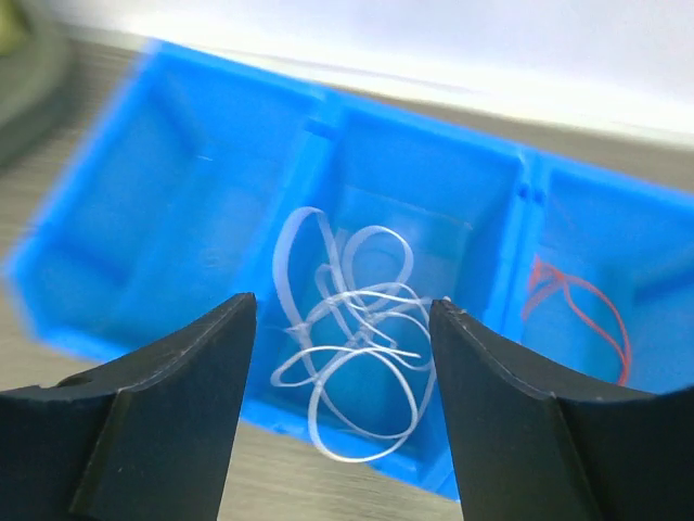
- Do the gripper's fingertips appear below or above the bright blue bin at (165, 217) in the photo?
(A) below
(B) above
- (A)
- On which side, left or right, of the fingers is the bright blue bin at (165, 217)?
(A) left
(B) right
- (A)
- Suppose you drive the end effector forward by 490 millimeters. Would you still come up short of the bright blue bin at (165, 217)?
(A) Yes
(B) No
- (B)
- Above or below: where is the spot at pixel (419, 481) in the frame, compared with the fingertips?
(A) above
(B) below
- (B)
